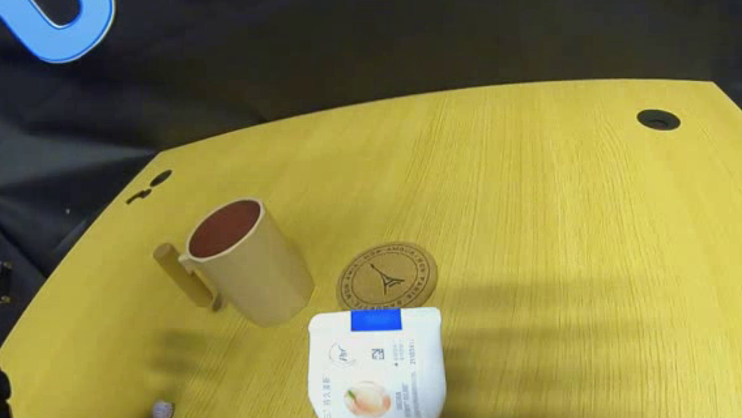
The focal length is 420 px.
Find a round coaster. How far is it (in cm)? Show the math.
Location: (388, 282)
Endpoints: (340, 275), (435, 275)
Size in the image = 435 - 340 = 95 px
Actual size ≈ 9.0 cm
Distance = focal length × actual size / size in the image = 420 × 9.0 / 95 = 39.8 cm
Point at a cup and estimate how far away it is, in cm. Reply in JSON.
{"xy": [243, 269], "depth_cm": 32.8}
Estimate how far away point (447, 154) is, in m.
0.489
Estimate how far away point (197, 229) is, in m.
0.355
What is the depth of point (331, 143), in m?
0.610
